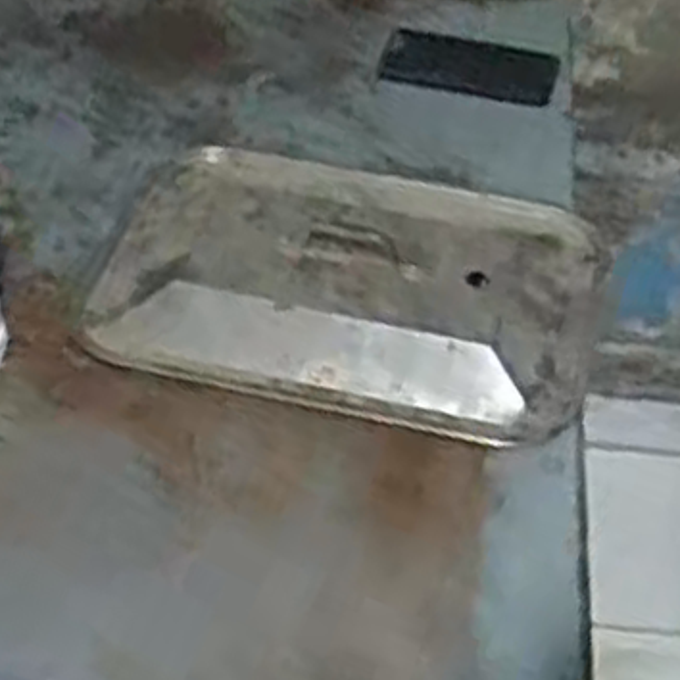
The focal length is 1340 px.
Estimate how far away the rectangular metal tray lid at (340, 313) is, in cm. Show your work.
Edges: (118, 238), (596, 340)
Physical size ≈ 38.1 cm
Size in pixels = √((596 − 118)² + (340 − 238)²) = 489 px
Distance from the camera = focal length × physical size / size in pixels = 1340 × 38.1 / 489 = 104.4 cm
